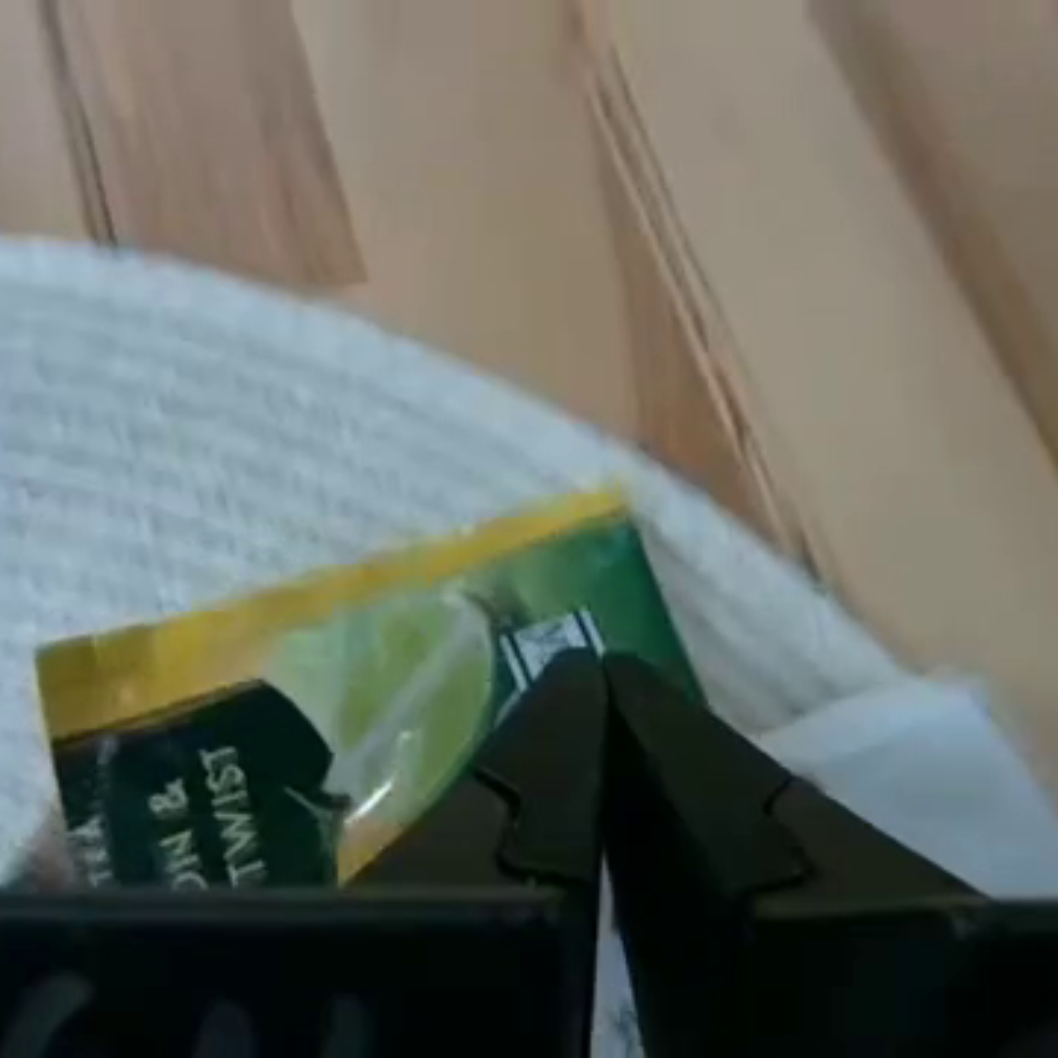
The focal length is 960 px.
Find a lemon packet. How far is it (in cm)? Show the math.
Pixel: (268, 721)
Endpoints: (64, 801), (671, 627)
Size in pixels = sqrt((671 - 64)^2 + (801 - 627)^2) = 631 px
Actual size: about 7.1 cm
Depth = focal length * actual size / size in pixels = 960 * 7.1 / 631 = 10.8 cm
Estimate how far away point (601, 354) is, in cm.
13.7
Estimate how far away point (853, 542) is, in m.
0.128
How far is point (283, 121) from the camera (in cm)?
15.1
